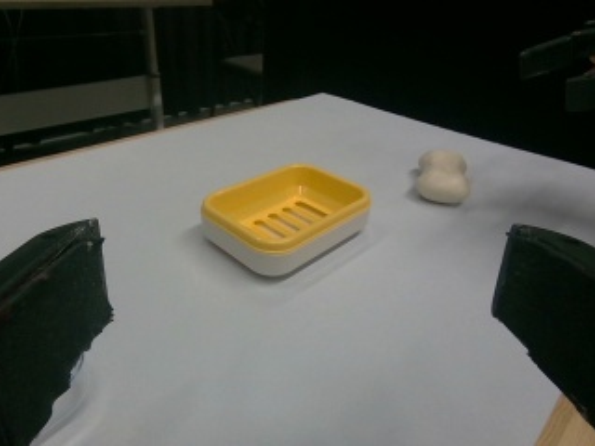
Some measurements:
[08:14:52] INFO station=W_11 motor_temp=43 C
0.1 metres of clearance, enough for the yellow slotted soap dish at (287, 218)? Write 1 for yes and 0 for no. 0
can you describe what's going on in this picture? a gripper's dark fingers frame a white tabletop with a yellow and white soap dish near the middle. a small cream-colored lumpy object sits farther back on the right, and the background is mostly dark with some furniture on the left.
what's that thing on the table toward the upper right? it's a pale, cream-colored lumpy object with two rounded ends, a bit like a peanut.
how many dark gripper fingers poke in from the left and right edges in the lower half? two
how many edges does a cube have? a cube has 12 edges.
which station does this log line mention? W_11
